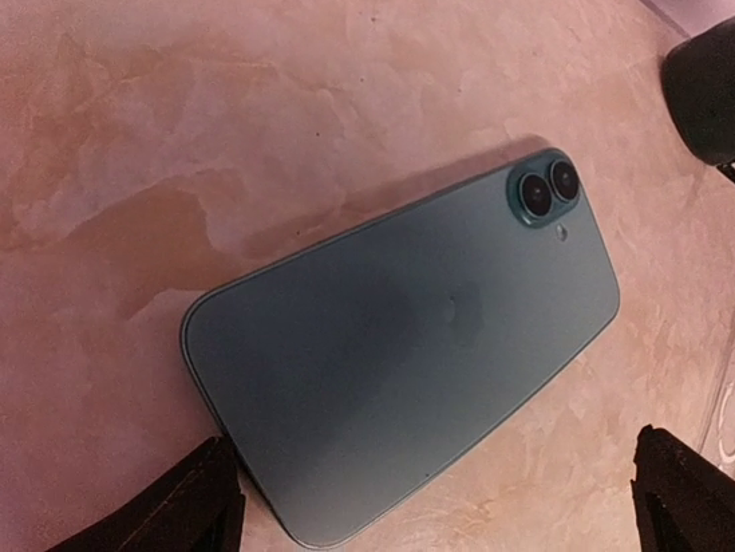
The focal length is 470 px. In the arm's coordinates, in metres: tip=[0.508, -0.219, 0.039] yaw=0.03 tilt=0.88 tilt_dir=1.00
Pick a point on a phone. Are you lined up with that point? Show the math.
Phone: pixel (355, 363)
Where the gripper would land if it went straight down: (385, 447)
Error right in the image ~ -0.009 m
Error up in the image ~ 0.022 m
Image right, in the arm's axes = (cos(yaw), sin(yaw)) = (cos(0.03), sin(0.03)) = (1.000, 0.030)
Image up, in the arm's axes = (-sin(yaw), cos(yaw)) = (-0.030, 1.000)
Move = error right * image right + error up * image up = -0.009 * (1.000, 0.030) + 0.022 * (-0.030, 1.000) = (-0.010, 0.022) m
New position = tip + move = (0.508, -0.219) + (-0.010, 0.022) = (0.498, -0.197) m
Length of the move = sqrt((-0.010)**2 + 0.022**2) = 0.024 m
Lined up (within 0.02 m)? 0.024 >= 0.02, so no
